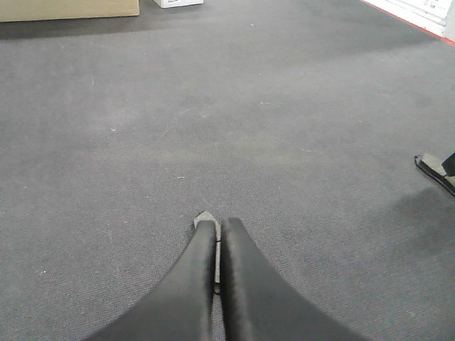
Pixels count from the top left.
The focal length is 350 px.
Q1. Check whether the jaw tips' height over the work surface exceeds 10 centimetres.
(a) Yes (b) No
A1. a

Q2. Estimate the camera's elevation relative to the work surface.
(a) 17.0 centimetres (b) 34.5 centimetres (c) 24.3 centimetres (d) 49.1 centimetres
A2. b

